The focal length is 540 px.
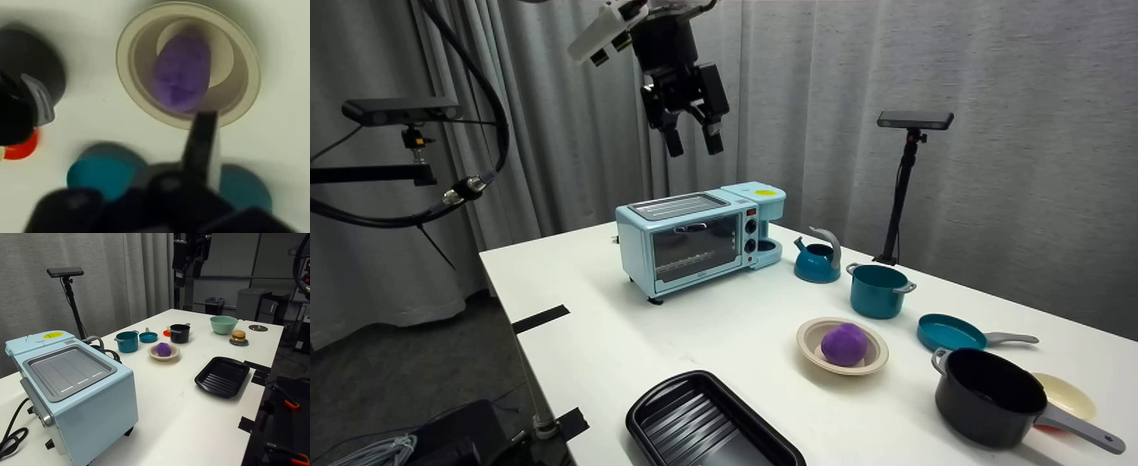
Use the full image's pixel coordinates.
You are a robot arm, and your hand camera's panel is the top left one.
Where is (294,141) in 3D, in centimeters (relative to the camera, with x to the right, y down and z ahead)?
(16.5, 3.1, 62.4)

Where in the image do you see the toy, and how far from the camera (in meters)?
(182, 71), 0.528 meters

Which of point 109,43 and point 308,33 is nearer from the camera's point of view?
point 308,33

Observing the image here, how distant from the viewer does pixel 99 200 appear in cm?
11.6

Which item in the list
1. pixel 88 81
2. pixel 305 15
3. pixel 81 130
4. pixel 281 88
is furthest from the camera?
pixel 81 130

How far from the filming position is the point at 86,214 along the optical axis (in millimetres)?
111

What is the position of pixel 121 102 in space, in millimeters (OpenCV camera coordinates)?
(-38, -17, 662)

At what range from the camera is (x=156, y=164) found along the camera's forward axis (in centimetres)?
67.5

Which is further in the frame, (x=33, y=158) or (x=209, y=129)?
(x=33, y=158)

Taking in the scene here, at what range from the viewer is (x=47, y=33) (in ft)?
2.071

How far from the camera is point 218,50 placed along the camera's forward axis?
0.577 m

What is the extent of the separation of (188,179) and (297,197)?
0.588m

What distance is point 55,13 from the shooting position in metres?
0.612

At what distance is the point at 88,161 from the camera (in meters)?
0.681

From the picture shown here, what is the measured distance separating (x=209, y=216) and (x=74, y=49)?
54.8 cm

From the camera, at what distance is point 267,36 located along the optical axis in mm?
551

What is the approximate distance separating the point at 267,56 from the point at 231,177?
0.176m

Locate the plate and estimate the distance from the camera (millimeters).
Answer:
[246,65], 549 millimeters

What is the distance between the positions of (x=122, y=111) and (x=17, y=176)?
21.3 centimetres
